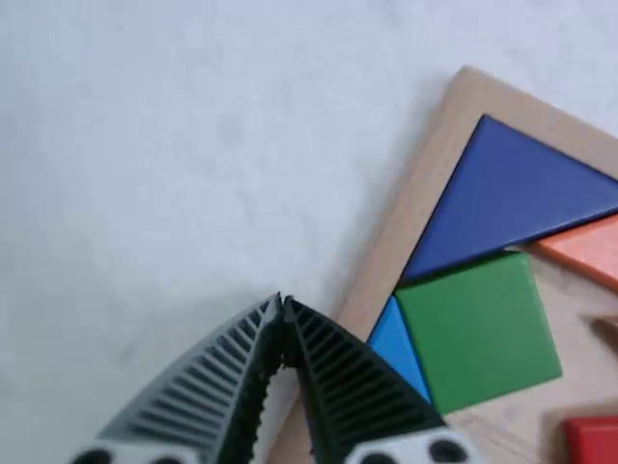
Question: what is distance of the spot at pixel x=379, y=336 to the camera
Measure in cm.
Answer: 11.9

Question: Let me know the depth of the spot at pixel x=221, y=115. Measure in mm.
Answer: 122

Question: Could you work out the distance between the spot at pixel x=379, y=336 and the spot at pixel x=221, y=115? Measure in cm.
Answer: 7.5

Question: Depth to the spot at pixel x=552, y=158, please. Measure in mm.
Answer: 117

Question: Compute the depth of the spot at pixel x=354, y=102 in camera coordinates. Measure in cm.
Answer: 12.3

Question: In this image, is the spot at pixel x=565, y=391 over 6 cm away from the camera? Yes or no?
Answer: Yes.

